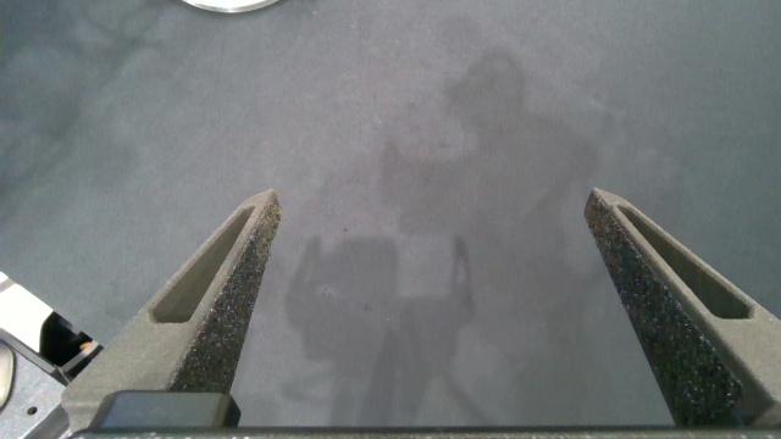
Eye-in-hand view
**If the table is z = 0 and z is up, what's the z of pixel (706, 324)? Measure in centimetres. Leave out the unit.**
21.3

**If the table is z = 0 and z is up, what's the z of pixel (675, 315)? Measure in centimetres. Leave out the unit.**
20.5

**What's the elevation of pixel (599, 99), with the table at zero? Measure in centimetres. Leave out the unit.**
0.0

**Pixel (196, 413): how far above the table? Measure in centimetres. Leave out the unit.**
22.1

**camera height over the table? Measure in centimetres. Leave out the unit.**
28.6

